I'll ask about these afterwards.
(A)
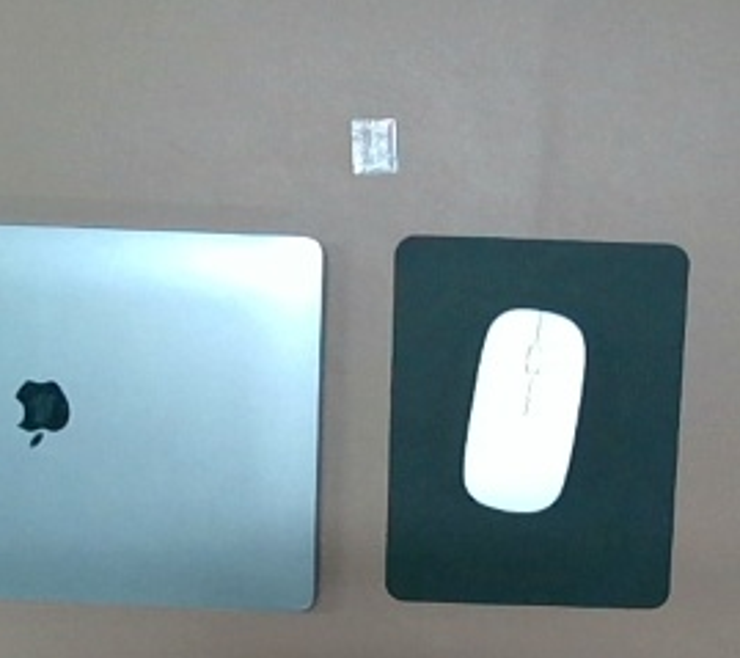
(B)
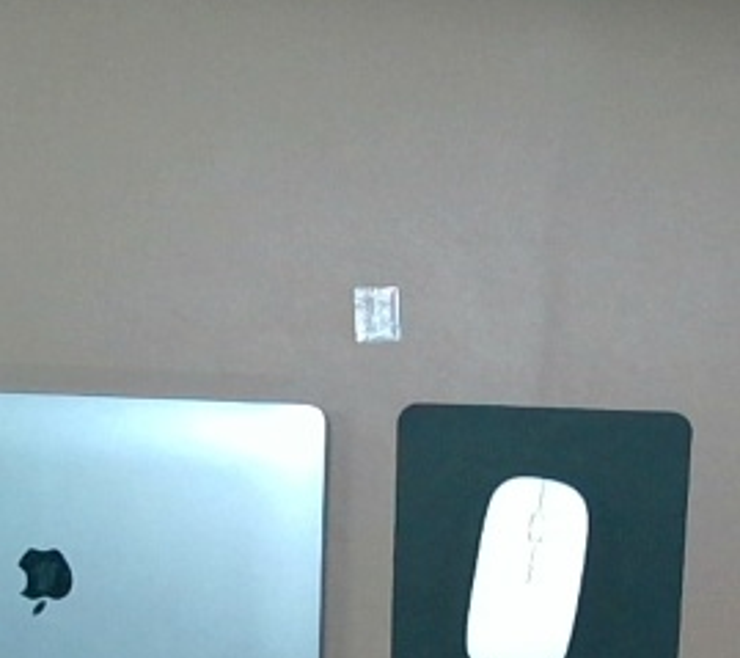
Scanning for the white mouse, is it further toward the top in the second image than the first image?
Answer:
no
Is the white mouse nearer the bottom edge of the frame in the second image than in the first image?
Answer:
yes
